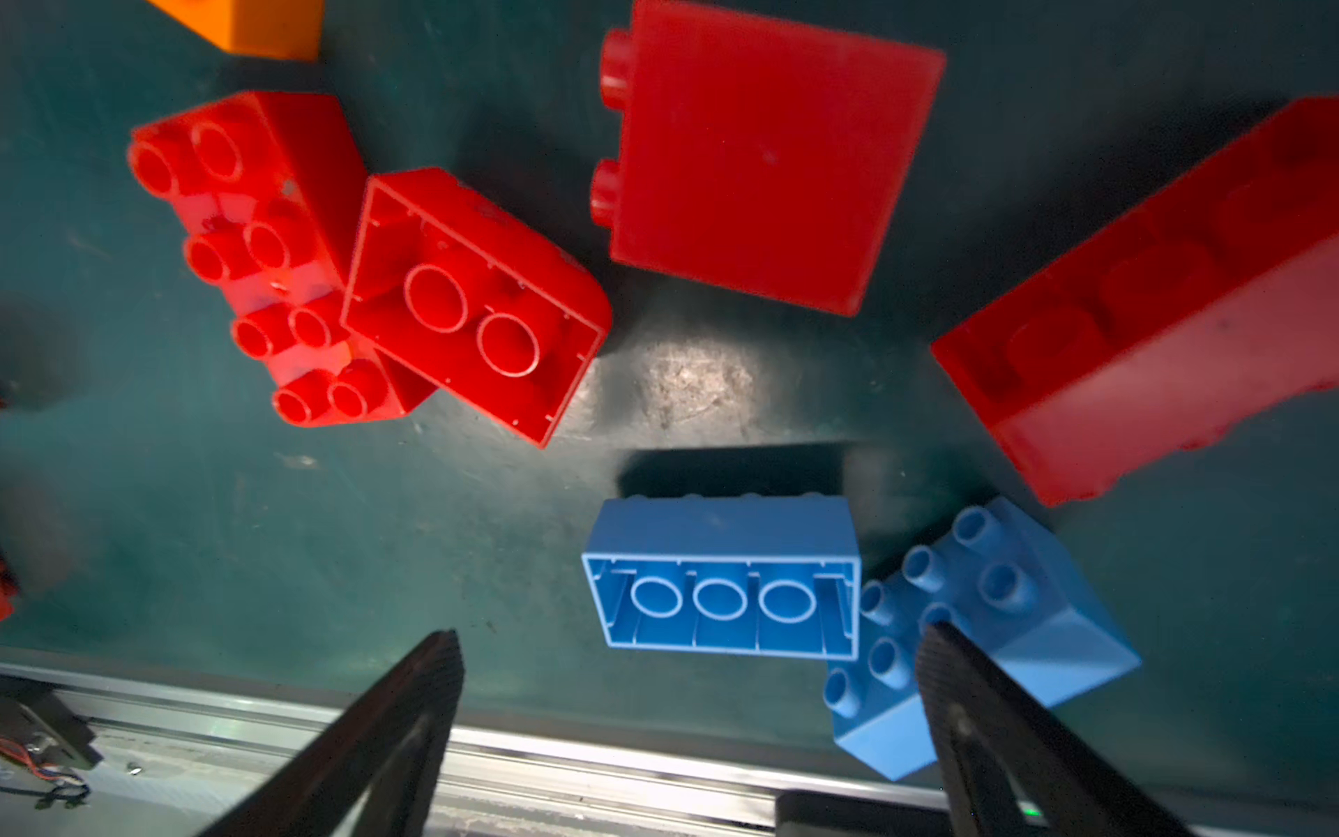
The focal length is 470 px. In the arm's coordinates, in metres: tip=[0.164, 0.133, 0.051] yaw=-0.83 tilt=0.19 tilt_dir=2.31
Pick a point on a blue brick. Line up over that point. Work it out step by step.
Blue brick: pixel (736, 573)
Going straight down, the gripper lands at: (680, 579)
Error right in the picture ≈ 0.013 m
Error up in the picture ≈ 0.003 m
Picture right, in the arm's axes = (cos(yaw), sin(yaw)) = (cos(-0.83), sin(-0.83)) = (0.675, -0.738)
Picture up, in the arm's axes = (-sin(yaw), cos(yaw)) = (0.738, 0.675)
Move = error right · picture right + error up · picture up = 0.013 · (0.675, -0.738) + 0.003 · (0.738, 0.675) = (0.011, -0.008) m
Goal = tip + move = (0.164, 0.133) + (0.011, -0.008) = (0.175, 0.125) m
Distance to move = √(0.011² + (-0.008)²) = 0.014 m
Already lined up (within 0.02 m)? 0.014 < 0.02, so yes
